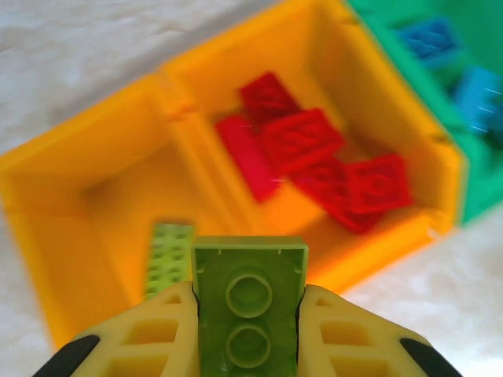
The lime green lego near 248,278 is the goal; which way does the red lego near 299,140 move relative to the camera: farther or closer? closer
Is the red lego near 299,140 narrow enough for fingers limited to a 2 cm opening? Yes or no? no
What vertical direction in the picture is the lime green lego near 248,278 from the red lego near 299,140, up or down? down
